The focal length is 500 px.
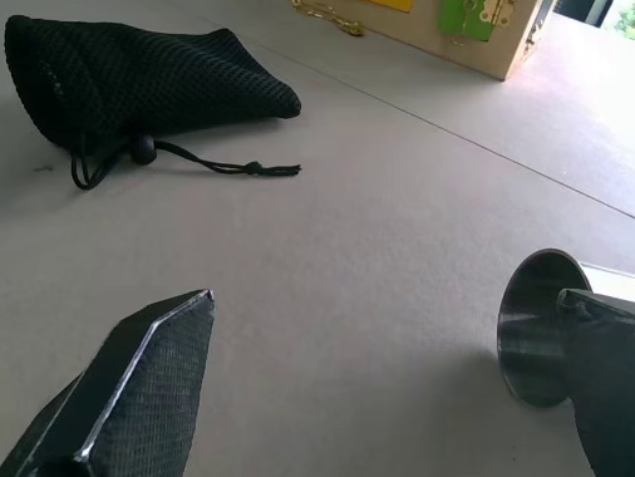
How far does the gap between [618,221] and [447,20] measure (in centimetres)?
21.7

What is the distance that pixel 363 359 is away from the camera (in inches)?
7.52

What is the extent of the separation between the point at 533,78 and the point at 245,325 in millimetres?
342

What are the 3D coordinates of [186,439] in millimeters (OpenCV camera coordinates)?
(-23, 35, 85)

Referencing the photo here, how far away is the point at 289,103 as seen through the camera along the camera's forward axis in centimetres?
30.4

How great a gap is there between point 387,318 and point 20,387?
0.136 m

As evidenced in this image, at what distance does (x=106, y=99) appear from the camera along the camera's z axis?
23.7cm

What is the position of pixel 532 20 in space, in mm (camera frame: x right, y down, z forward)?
(171, -173, 392)

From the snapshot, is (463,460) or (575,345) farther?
(463,460)

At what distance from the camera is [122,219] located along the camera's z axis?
23.2 cm

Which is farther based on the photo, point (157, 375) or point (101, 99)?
point (101, 99)

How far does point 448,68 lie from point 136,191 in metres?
0.279

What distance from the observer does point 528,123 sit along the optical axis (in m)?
0.351

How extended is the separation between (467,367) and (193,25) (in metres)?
0.338

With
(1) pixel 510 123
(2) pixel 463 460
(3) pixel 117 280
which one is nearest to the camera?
(2) pixel 463 460

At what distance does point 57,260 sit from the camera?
0.685 feet

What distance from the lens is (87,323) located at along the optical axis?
18.8cm

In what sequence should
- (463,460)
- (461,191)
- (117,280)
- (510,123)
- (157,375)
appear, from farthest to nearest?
1. (510,123)
2. (461,191)
3. (117,280)
4. (463,460)
5. (157,375)

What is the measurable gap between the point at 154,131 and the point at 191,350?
0.653 feet

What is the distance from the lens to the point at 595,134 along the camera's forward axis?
1.149ft

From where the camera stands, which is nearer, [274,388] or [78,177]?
[274,388]

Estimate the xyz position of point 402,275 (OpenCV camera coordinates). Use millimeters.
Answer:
(39, 17, 227)

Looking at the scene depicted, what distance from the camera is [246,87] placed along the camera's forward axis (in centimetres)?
28.5
